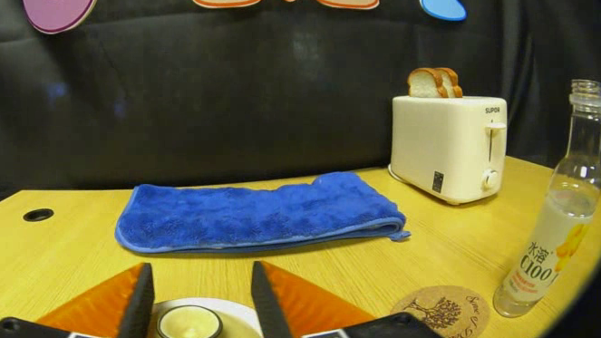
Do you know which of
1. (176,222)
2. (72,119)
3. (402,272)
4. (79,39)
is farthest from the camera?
(72,119)

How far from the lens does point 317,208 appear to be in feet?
1.027

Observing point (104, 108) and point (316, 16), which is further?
point (316, 16)

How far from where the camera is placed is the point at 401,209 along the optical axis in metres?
0.383

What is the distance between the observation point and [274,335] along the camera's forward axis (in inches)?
3.67

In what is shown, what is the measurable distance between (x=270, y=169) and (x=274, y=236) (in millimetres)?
250

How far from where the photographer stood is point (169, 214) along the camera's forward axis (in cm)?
28.7

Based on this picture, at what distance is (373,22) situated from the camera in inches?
18.08

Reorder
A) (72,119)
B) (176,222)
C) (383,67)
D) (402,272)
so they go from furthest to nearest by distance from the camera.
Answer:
1. (383,67)
2. (72,119)
3. (176,222)
4. (402,272)

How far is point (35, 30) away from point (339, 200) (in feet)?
1.887

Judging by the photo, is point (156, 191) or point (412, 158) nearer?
point (156, 191)

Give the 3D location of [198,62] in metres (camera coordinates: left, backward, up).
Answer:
(0.151, -0.402, 0.189)

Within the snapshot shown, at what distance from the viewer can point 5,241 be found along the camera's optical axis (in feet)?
0.697

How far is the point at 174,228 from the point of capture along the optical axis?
0.868 feet

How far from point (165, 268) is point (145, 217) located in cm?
7.5

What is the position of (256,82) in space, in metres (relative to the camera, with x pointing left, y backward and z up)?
(0.064, -0.440, 0.157)

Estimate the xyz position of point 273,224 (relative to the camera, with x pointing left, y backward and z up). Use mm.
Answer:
(24, -280, -61)

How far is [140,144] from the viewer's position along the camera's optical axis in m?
0.423

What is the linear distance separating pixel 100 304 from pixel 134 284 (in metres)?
0.026

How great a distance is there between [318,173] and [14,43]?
0.639m

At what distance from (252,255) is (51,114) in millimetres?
431

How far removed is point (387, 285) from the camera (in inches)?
8.94

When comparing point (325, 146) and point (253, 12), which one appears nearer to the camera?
point (253, 12)
